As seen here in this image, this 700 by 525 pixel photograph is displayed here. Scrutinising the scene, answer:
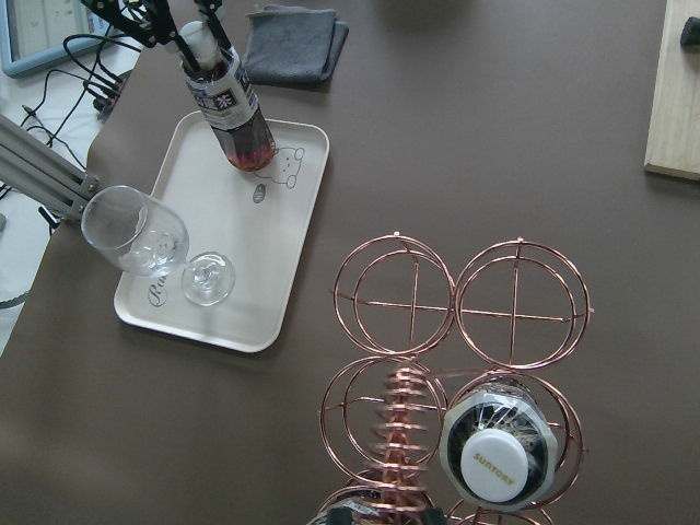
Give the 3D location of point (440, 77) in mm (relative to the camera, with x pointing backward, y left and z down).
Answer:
(-672, -118, -249)

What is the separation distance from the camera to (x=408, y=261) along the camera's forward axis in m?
0.603

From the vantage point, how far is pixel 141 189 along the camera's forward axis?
0.693m

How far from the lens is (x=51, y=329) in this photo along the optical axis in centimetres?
64.9

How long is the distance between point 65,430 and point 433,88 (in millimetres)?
626

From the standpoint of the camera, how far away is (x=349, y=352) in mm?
582

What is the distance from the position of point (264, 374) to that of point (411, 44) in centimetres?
47.8

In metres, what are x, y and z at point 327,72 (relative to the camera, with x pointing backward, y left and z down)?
(-0.692, 0.031, -0.262)

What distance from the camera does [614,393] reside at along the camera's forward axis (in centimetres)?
52.5

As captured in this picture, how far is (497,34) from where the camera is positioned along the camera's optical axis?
2.225 ft

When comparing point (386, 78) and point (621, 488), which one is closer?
point (621, 488)

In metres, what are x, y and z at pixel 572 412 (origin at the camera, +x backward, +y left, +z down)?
(-0.520, -0.227, 0.151)

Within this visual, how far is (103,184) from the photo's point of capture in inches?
27.74

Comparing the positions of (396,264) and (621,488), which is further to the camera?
(396,264)

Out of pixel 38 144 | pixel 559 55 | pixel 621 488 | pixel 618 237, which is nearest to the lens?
pixel 621 488

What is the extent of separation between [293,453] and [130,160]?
45.5cm

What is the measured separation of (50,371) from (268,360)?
281 millimetres

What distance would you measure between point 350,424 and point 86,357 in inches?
13.39

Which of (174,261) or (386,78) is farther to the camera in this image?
(386,78)

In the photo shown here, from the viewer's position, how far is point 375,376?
1.868 ft

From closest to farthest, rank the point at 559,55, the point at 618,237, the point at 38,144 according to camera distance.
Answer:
the point at 618,237, the point at 38,144, the point at 559,55

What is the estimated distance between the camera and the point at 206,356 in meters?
0.606

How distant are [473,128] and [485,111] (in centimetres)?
2.9
